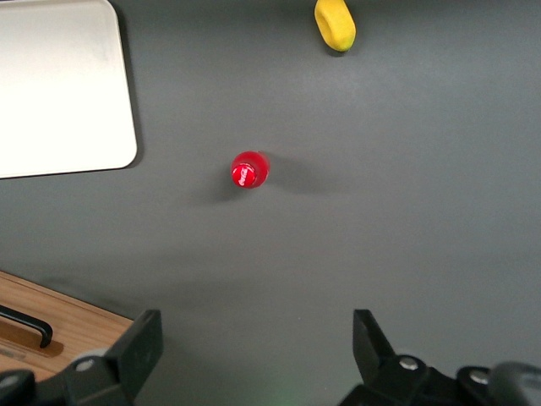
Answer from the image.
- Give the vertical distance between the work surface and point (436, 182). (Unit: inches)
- 0.0 inches
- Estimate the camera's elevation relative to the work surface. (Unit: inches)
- 22.2 inches
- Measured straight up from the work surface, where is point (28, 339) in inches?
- 4.5 inches
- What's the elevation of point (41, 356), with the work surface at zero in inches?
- 5.4 inches
